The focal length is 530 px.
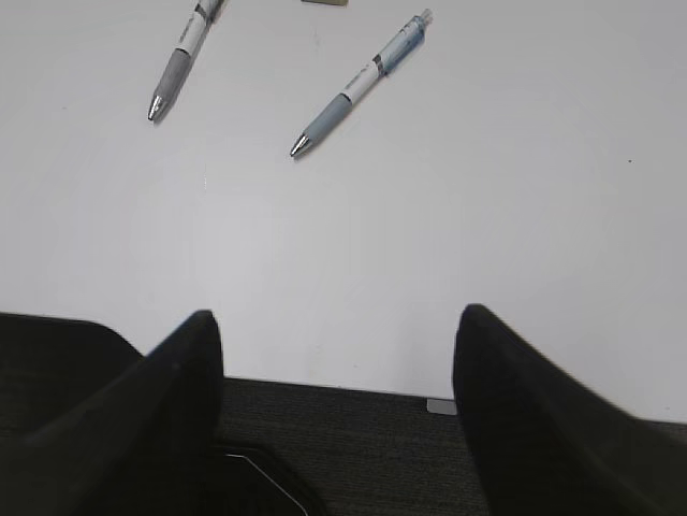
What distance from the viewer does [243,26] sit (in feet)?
1.24

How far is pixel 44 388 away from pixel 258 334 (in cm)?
84.0

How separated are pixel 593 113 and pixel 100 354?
0.36 metres

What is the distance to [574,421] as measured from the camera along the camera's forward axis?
7.5 cm

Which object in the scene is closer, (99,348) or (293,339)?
(293,339)

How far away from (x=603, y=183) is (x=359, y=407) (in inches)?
27.93

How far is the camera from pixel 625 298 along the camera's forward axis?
1.015 ft

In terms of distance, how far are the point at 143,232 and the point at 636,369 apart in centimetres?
29.9

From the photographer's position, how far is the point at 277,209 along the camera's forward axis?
331mm

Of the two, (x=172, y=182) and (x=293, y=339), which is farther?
(x=172, y=182)

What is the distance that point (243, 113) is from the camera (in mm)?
354

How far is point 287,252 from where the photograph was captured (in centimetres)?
32.2

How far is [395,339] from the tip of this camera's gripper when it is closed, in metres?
0.19

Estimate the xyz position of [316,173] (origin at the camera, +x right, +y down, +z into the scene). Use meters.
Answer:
(-0.019, -0.042, 0.339)

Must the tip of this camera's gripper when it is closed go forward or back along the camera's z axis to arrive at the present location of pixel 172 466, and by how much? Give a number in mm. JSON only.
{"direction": "back", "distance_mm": 32}

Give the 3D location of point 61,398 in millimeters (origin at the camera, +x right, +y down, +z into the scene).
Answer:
(-506, 286, 948)

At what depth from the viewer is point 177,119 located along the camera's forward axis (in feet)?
1.16

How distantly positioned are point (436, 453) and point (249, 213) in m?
0.74

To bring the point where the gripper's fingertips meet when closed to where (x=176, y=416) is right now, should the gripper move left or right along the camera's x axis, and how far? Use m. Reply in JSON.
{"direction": "left", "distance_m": 0.028}

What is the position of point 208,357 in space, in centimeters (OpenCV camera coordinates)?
(-2.8, 2.4, 10.8)

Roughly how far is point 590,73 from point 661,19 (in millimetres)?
71

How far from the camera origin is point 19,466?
6.5 cm

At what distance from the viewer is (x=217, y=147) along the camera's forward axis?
1.135ft

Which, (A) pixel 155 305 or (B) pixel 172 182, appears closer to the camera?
(A) pixel 155 305

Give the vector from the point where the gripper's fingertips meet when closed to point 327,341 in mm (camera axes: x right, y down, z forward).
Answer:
(-9, 34, 183)
